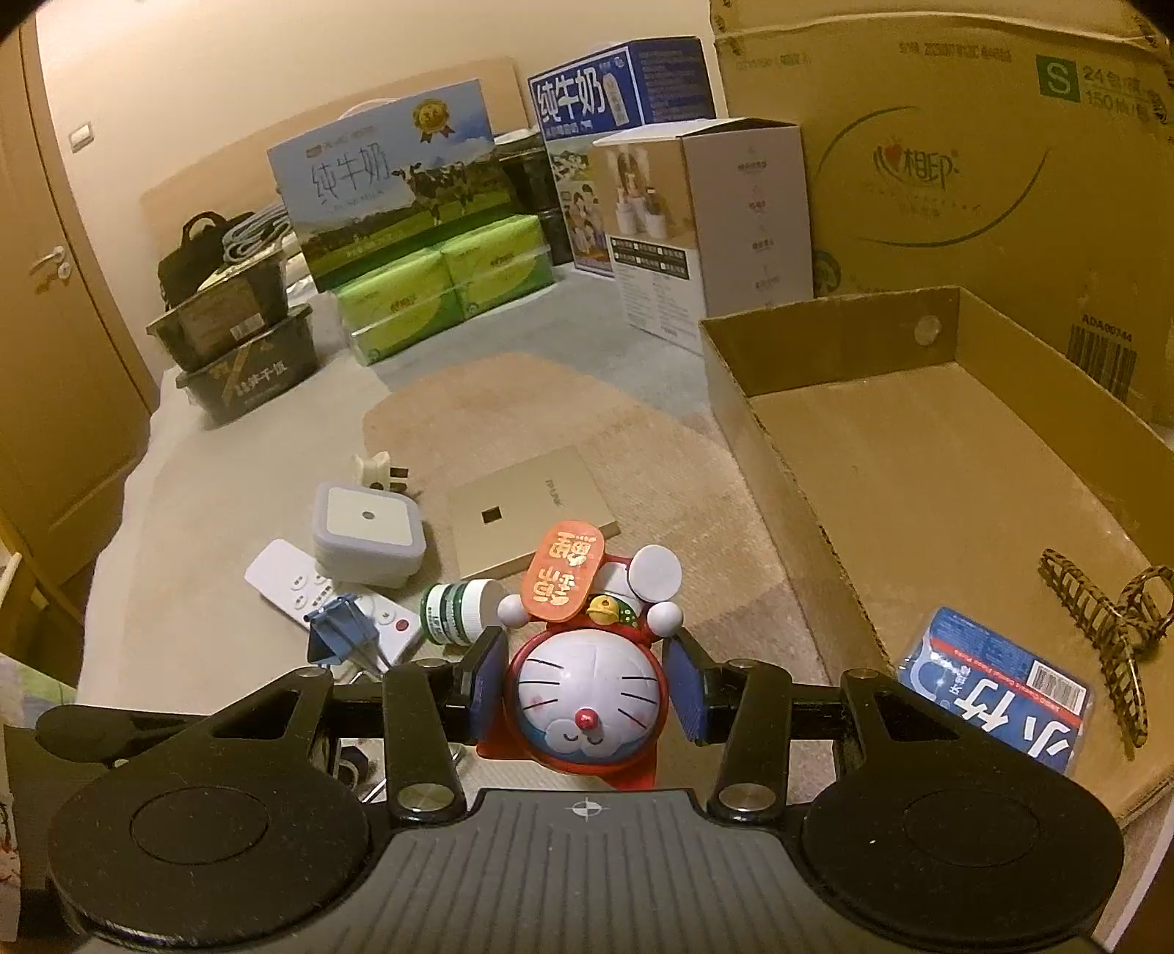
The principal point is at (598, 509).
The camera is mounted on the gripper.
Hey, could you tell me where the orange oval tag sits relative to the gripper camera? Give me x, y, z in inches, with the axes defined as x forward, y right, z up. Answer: [5.5, -0.2, -0.6]
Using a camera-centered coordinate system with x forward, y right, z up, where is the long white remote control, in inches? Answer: [11.8, -7.3, -1.6]
